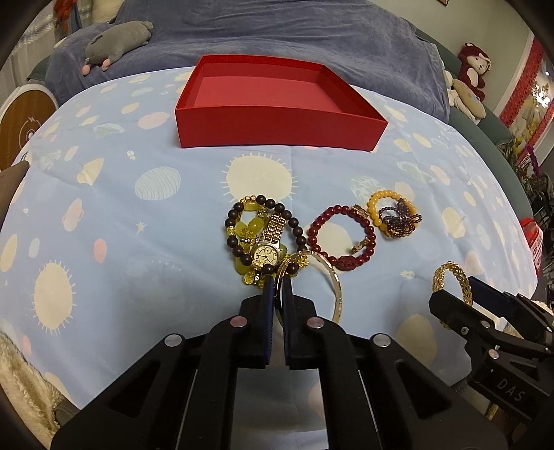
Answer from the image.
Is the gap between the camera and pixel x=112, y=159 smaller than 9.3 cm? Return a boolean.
False
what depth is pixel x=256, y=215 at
16.8 cm.
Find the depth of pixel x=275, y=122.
19.9 cm.
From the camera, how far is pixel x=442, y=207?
22.4 cm.
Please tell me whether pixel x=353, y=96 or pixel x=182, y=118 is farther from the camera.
Pixel x=353, y=96.
